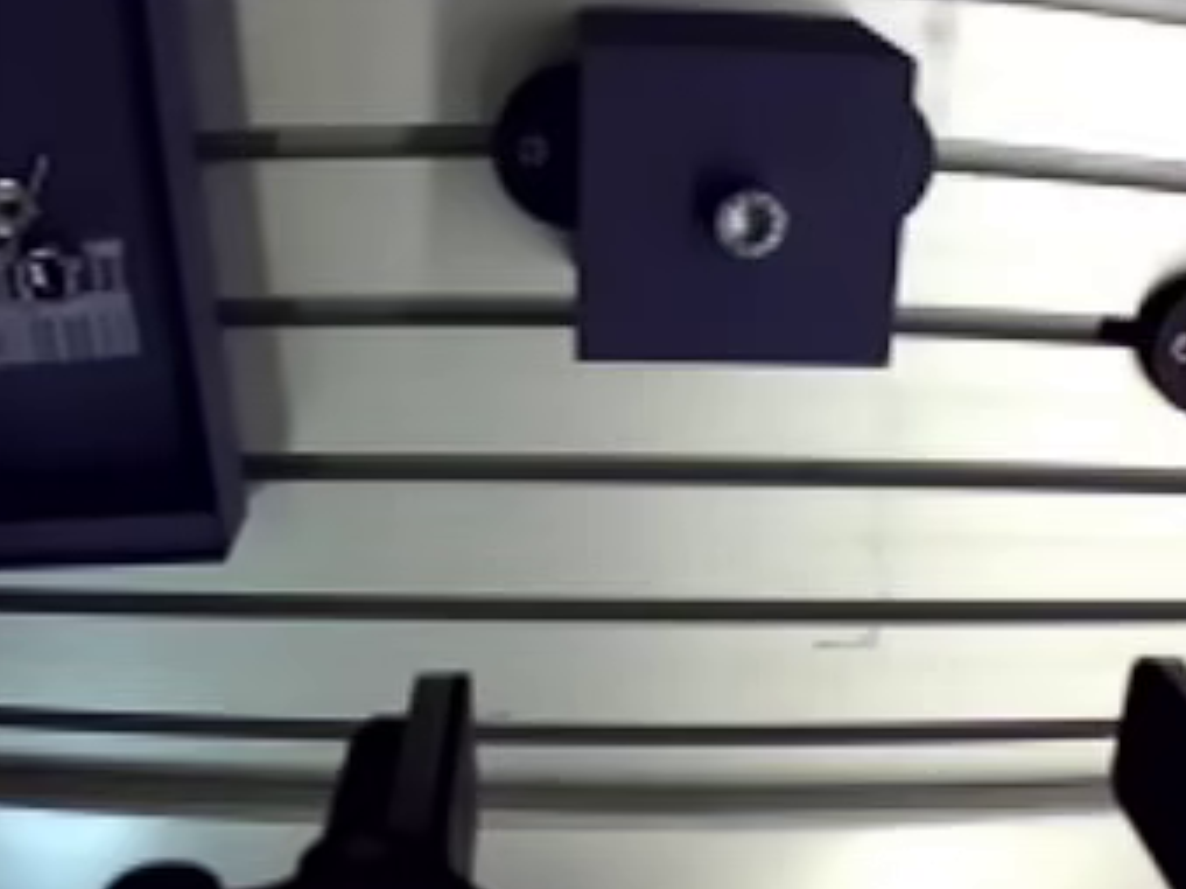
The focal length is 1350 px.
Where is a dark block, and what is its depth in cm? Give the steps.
Position in the image: (743, 103)
Edges: (581, 184), (917, 193)
Span in the image = sqrt((917 - 581)^2 + (193 - 184)^2) = 336 px
Actual span ≈ 7.6 cm
Depth = focal length * actual span / span in the image = 1350 * 7.6 / 336 = 30.5 cm
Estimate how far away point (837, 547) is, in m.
0.42
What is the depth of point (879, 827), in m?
0.46
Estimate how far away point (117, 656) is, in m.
0.44
